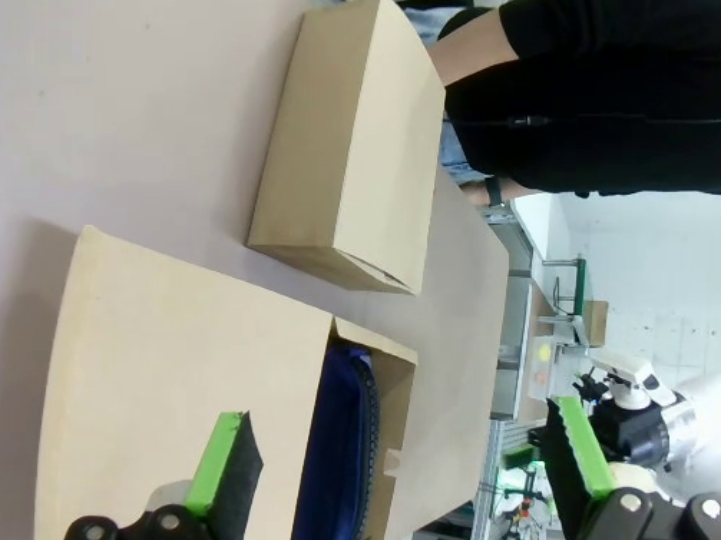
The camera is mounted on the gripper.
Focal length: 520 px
Prompt: whether point (x=300, y=517) is farther from the viewer than point (x=238, y=377)
(yes/no)
Response: yes

Prompt: how far away is point (x=541, y=161) from the camera in this shot
Response: roughly 75.7 cm

Prompt: So how far is point (x=165, y=234) from point (x=366, y=396)?
Response: roughly 21.8 cm

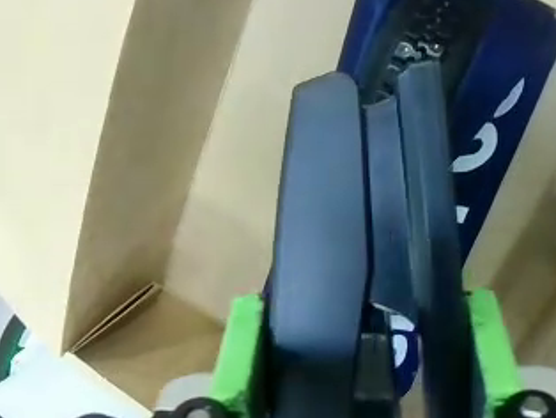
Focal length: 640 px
Prompt: whether point (x=555, y=330) is farther from the viewer than point (x=537, y=73)
(yes/no)
Response: yes

Prompt: how far away is point (x=167, y=365) from the camera in this shot
Response: roughly 30.3 cm

Prompt: So how far is point (x=167, y=365) from point (x=131, y=291)?
Response: roughly 4.6 cm

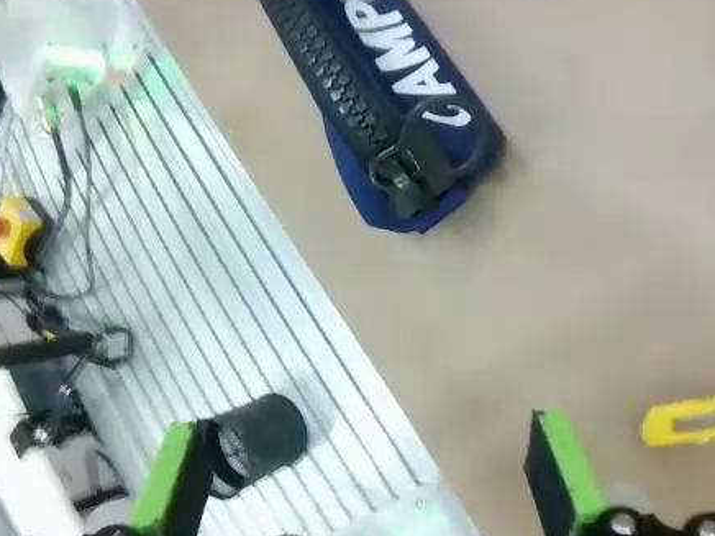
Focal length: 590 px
Prompt: whether point (x=445, y=489) is farther from the viewer than point (x=233, y=254)
(yes/no)
Response: no

Prompt: how far away is point (x=61, y=458) from the camera in this shot
Response: roughly 66.5 cm

Prompt: So how far is point (x=445, y=489) from point (x=112, y=158)?
Response: roughly 55.0 cm

